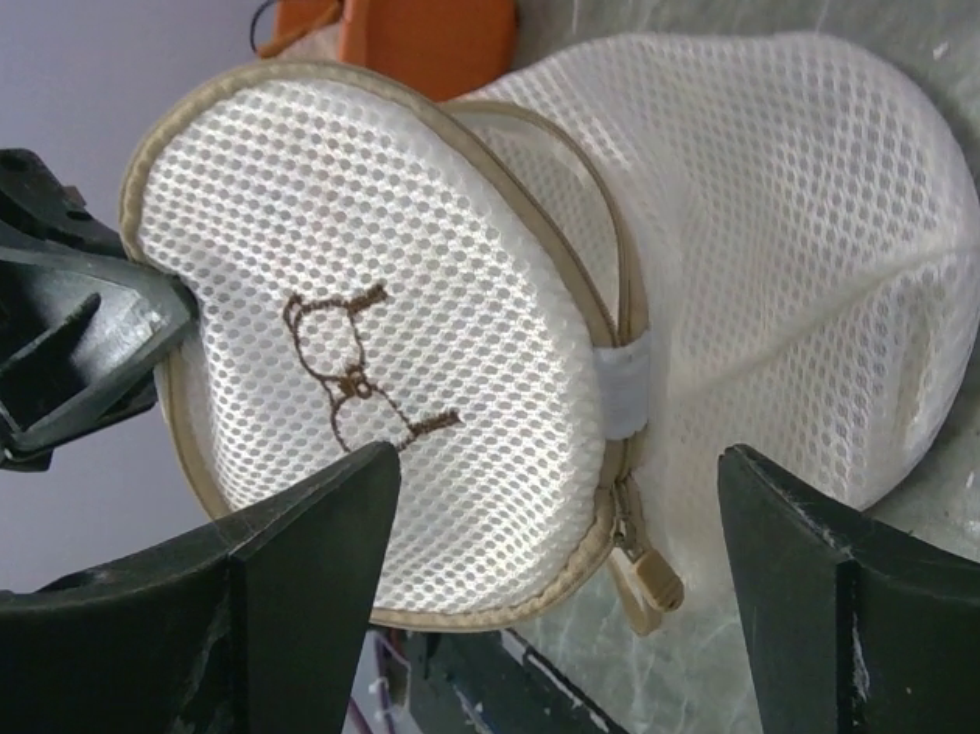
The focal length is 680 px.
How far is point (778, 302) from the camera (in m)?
0.202
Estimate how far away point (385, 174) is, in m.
0.157
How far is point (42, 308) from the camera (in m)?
0.211
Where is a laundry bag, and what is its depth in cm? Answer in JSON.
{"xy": [711, 198], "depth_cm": 21.7}
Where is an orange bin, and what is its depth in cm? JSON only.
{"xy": [433, 42], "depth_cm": 38.6}
